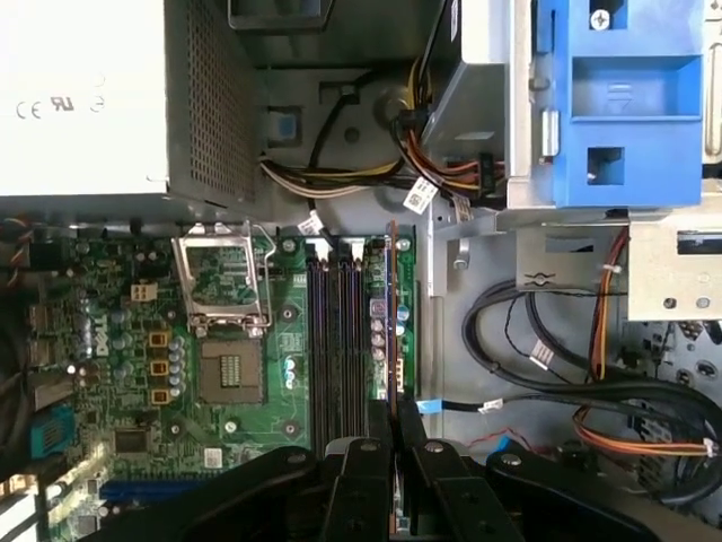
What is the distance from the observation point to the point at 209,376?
0.931ft

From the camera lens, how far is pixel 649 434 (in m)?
0.285

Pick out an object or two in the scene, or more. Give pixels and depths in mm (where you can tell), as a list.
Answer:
- CPU socket [225,328]: 283 mm
- ram [393,316]

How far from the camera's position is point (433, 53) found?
195 millimetres

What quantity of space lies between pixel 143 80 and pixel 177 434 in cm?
22.9

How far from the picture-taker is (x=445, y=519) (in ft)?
0.272

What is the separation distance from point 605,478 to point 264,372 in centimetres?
23.0

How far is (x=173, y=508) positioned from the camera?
8.4 cm

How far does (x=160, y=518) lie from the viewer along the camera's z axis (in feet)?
0.264

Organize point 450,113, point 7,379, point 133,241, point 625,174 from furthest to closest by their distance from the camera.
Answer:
point 133,241, point 7,379, point 450,113, point 625,174

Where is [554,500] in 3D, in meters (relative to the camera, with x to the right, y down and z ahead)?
(0.041, 0.047, 0.093)

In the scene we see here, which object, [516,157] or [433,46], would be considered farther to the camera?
[433,46]

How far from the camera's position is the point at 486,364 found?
28.8 cm

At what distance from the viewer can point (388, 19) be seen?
0.680ft

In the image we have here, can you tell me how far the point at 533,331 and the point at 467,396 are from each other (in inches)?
2.45

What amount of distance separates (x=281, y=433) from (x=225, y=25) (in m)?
0.232

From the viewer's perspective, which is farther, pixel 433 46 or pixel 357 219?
pixel 357 219

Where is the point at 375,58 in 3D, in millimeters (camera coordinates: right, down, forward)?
(8, -130, 264)
